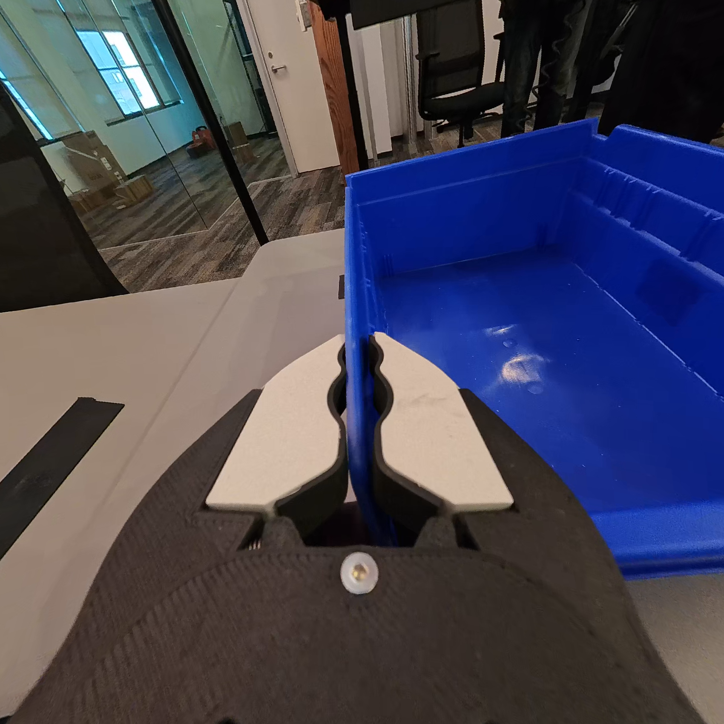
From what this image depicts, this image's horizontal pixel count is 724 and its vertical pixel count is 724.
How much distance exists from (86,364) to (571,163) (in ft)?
1.96

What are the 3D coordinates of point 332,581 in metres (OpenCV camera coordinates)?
(-0.005, 0.035, 0.048)

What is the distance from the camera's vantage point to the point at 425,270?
328 mm

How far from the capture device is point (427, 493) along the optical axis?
0.07m

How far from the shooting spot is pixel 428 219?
0.30m

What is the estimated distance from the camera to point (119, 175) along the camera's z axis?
4275mm

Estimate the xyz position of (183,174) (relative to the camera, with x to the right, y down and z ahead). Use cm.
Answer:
(-257.7, -269.6, 437.4)

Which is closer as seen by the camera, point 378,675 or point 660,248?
point 378,675

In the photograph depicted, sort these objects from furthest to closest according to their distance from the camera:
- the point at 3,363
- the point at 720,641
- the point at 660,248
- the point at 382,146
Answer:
1. the point at 382,146
2. the point at 3,363
3. the point at 660,248
4. the point at 720,641

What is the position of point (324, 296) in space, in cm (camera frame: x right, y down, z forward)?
(-4.2, -7.2, 33.4)

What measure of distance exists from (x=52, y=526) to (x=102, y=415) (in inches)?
4.57

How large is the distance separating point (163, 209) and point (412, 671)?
459.6cm

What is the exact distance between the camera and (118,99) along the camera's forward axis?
14.408 feet

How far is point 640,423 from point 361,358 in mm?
170

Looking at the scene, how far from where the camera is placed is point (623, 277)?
0.23 m

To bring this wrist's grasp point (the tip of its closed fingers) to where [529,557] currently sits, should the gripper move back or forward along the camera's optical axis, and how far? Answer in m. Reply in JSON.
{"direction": "back", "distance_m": 0.088}

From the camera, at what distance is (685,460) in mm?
156

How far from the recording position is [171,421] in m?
0.25

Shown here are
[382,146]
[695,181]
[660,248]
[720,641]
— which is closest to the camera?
[720,641]

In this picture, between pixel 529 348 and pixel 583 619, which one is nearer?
pixel 583 619

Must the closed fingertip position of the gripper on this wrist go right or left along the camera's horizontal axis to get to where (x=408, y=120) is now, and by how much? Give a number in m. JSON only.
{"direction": "right", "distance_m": 0.536}

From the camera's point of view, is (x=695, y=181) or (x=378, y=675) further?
(x=695, y=181)

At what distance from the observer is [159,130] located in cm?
456.3

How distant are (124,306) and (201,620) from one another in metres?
0.61

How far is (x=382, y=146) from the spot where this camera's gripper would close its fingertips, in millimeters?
3913

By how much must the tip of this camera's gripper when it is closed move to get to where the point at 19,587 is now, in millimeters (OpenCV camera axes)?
(-253, 177, 82)

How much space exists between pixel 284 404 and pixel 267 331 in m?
0.24
